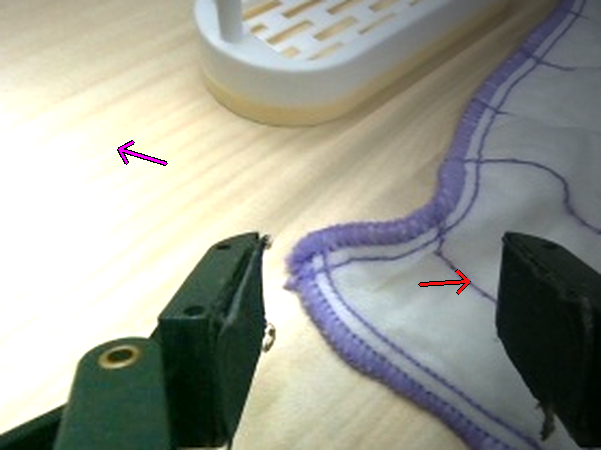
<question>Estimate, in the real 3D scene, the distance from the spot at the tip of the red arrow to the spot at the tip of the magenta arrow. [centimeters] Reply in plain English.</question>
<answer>The 3D distance between the spot at the tip of the red arrow and the spot at the tip of the magenta arrow comes to 12.0 cm.</answer>
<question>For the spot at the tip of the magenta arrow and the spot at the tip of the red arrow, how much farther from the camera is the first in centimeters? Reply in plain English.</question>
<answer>The depth of the spot at the tip of the magenta arrow minus the depth of the spot at the tip of the red arrow comes out to 2.6 cm.</answer>
